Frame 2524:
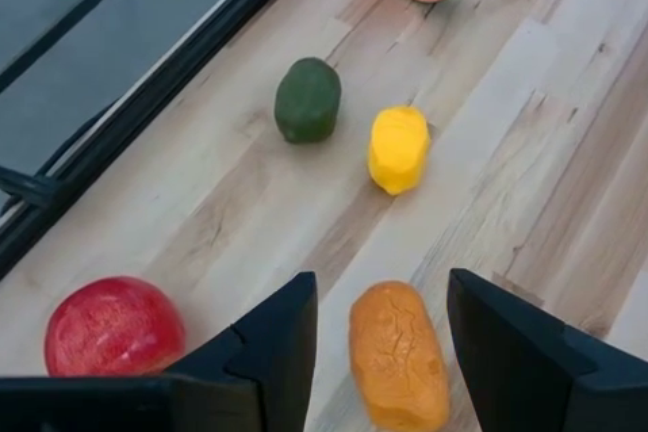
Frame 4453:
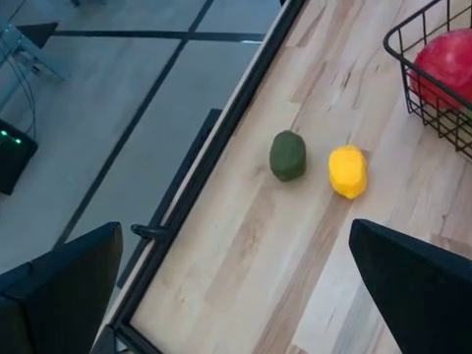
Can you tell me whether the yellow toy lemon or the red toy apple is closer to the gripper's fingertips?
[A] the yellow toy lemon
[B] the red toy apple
[A] the yellow toy lemon
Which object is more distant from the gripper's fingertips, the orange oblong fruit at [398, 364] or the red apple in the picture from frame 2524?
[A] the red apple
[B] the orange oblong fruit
[A] the red apple
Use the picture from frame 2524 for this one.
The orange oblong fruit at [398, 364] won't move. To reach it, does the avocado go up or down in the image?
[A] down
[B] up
[A] down
